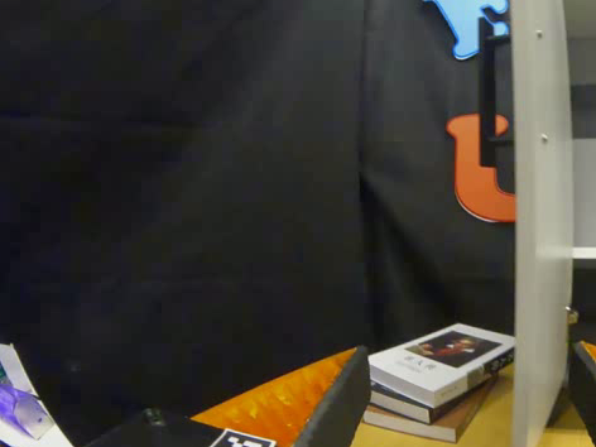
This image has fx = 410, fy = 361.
The camera's distance to the point at column 308, row 104 comes out to 91.4 centimetres.
The camera's distance to the point at column 491, row 215 comes out to 85.8 centimetres.
The camera's distance to the point at column 214, row 206 comes out to 81.6 centimetres.
The camera's distance to the point at column 431, row 359 comes out to 64.3 centimetres.
The camera's distance to the point at column 154, row 212 comes out to 74.7 centimetres.
The camera's distance to the point at column 320, row 113 comes out to 93.2 centimetres.
